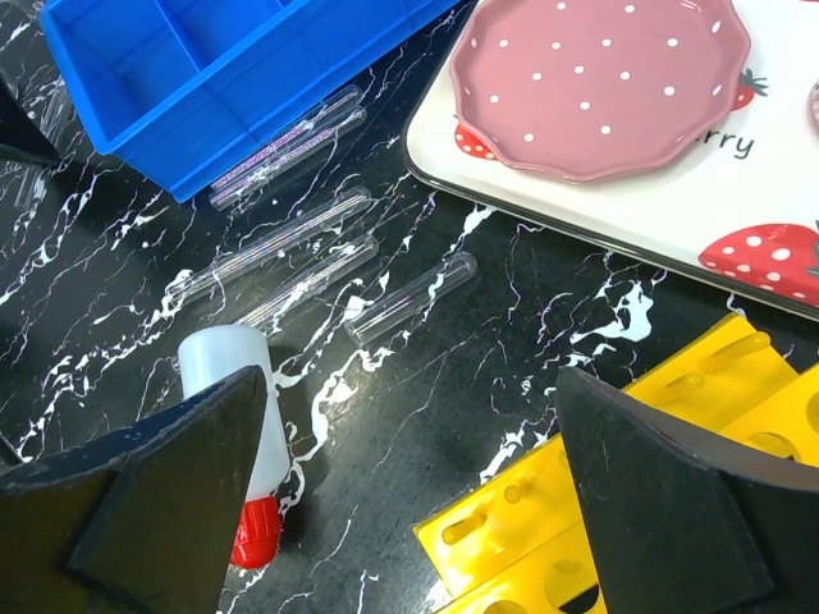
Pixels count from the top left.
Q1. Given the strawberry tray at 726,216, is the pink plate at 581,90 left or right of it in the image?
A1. left

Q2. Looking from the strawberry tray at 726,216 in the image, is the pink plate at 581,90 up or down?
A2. up

